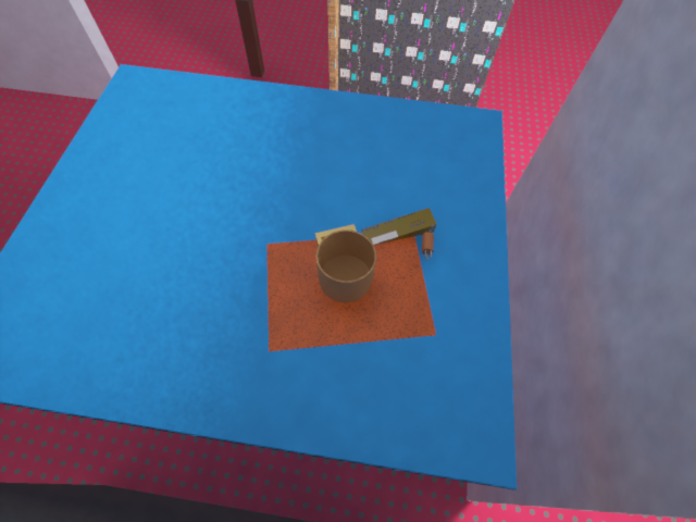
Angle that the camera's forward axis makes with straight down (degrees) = 29°
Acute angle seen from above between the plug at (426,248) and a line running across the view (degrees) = 83°
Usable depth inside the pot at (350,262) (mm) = 96mm
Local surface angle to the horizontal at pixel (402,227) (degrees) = 11°
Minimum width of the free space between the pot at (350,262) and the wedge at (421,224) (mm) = 38mm
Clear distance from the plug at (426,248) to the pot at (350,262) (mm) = 122mm
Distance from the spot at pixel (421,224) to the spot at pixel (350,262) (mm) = 186mm
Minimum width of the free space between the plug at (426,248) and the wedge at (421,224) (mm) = 8mm
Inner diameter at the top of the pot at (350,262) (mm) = 113mm
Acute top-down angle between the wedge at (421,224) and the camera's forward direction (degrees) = 73°
